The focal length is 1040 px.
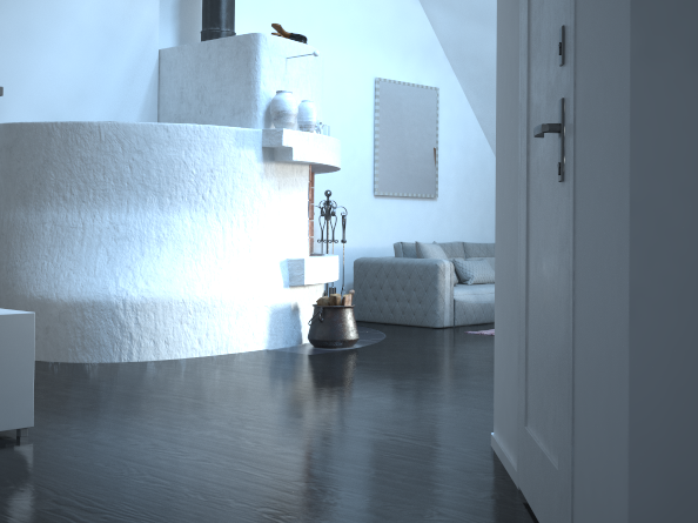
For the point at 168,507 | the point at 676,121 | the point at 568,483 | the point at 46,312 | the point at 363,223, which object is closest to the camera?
the point at 676,121

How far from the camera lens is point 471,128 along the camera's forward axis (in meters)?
11.6

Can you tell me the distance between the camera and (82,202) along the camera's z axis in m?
7.22

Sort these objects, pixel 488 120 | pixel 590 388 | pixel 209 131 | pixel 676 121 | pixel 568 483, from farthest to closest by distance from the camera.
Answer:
pixel 488 120 → pixel 209 131 → pixel 568 483 → pixel 590 388 → pixel 676 121

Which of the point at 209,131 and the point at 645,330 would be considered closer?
the point at 645,330

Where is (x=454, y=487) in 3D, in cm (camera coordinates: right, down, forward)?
(35, 75, 351)

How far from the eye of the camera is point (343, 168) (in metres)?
10.2

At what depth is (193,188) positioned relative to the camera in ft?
24.0

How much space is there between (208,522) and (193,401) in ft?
7.25

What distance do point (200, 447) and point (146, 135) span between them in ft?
11.6

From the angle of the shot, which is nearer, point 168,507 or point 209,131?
point 168,507

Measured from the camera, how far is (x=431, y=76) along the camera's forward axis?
1107 centimetres

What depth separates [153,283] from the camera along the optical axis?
6.97m

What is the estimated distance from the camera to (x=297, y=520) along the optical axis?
3129 millimetres

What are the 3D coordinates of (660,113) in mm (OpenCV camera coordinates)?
(583, -276, 1906)

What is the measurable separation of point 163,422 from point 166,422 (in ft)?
0.04

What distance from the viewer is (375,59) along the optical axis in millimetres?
10447

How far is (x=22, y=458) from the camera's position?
3979mm

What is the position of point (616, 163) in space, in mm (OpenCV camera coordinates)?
(538, -196, 2065)

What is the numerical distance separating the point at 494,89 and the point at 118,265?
553 cm

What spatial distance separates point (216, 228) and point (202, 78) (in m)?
1.37

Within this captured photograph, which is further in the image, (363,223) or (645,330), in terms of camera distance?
(363,223)

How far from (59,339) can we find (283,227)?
1.83m
